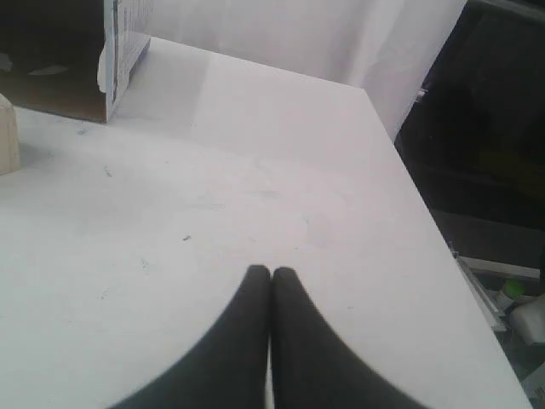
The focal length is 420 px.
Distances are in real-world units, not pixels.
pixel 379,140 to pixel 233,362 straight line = 572 mm
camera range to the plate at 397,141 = no plate visible
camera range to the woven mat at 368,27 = woven mat not visible
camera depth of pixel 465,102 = 2009 mm
